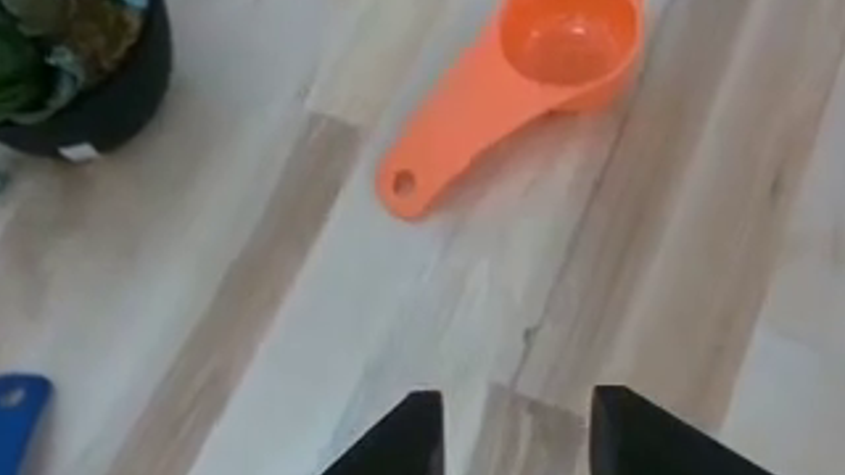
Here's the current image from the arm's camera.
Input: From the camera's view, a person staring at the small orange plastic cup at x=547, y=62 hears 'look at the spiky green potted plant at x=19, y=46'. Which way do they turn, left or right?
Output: left
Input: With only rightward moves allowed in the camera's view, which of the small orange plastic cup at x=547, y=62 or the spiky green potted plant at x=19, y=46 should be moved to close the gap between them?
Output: the spiky green potted plant
